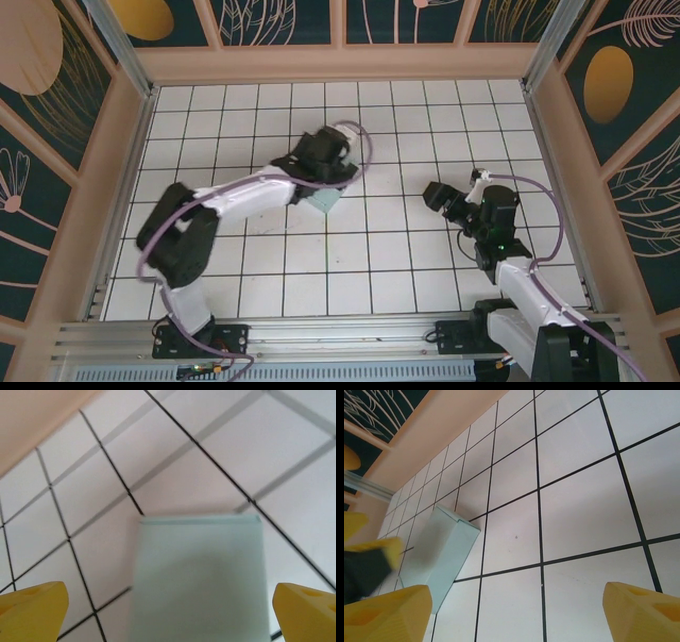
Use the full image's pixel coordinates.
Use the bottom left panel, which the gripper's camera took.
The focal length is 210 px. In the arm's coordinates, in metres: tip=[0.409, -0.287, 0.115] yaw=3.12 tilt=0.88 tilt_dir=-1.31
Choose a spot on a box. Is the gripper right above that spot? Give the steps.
Box: pixel (200, 573)
Where the gripper would land: (207, 595)
Error right in the picture ~ -0.006 m
Error up in the picture ~ 0.019 m
Picture right, in the arm's axes = (cos(yaw), sin(yaw)) = (cos(3.12), sin(3.12)) = (-1.000, 0.022)
Picture up, in the arm's axes = (-sin(yaw), cos(yaw)) = (-0.022, -1.000)
Move = error right * picture right + error up * picture up = -0.006 * (-1.000, 0.022) + 0.019 * (-0.022, -1.000) = (0.006, -0.019) m
Target = tip + move = (0.409, -0.287) + (0.006, -0.019) = (0.415, -0.306) m
Length of the move = sqrt(0.006**2 + (-0.019)**2) = 0.01992 m
Lined up (within 0.02 m)? 0.01992 < 0.02, so yes
